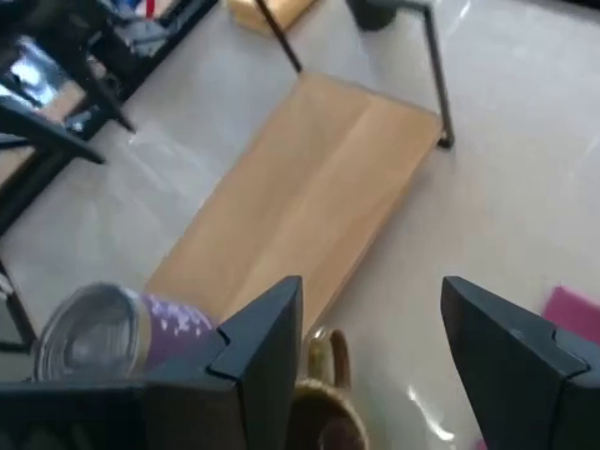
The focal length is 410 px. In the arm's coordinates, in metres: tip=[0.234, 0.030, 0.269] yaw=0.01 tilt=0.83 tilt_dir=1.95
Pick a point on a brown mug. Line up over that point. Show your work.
Brown mug: at (325, 424)
Where the gripper would land: (478, 364)
Gap right in the picture ≈ -0.125 m
Gap up in the picture ≈ -0.048 m
Picture right, in the arm's axes = (cos(yaw), sin(yaw)) = (cos(0.01), sin(0.01)) = (1.000, 0.010)
Picture up, in the arm's axes = (-sin(yaw), cos(yaw)) = (-0.010, 1.000)
Move = gap right × picture right + gap up × picture up = -0.125 × (1.000, 0.010) + (-0.048) × (-0.010, 1.000) = (-0.125, -0.049) m
Target = tip + move = (0.234, 0.030) + (-0.125, -0.049) = (0.109, -0.019) m
Length of the move = √((-0.125)² + (-0.049)²) = 0.134 m
Lined up before the move (within 0.02 m)? 0.134 ≥ 0.02, so no
